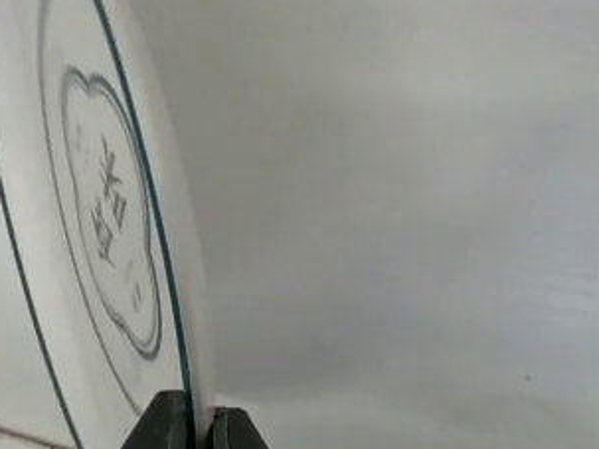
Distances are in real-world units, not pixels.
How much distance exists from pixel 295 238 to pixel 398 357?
0.178 ft

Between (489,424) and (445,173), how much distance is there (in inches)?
3.46

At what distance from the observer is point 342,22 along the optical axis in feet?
0.800

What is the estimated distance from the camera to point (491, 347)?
0.846 ft

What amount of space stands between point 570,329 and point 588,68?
78mm

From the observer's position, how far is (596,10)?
21.9cm

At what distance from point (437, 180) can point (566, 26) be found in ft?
0.180

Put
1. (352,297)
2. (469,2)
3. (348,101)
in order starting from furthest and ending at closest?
(352,297) → (348,101) → (469,2)

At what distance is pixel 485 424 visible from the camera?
0.267 metres

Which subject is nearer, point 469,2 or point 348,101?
point 469,2

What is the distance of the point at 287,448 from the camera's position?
0.990ft

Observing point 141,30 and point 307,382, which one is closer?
point 141,30

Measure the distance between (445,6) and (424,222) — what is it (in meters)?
0.064

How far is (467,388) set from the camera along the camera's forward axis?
26.5 cm

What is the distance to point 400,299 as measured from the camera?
264 mm

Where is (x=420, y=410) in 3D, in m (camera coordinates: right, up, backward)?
(0.042, -0.066, -0.275)

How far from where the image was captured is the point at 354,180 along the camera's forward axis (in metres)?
0.258

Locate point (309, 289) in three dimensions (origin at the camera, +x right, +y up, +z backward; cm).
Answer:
(0.3, -2.3, -27.6)

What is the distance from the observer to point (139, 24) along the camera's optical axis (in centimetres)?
26.8

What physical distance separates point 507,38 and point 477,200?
0.047 meters

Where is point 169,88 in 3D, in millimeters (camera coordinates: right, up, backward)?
(-46, 47, -273)

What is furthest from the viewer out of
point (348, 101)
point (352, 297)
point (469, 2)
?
point (352, 297)

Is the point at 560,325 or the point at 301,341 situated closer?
the point at 560,325
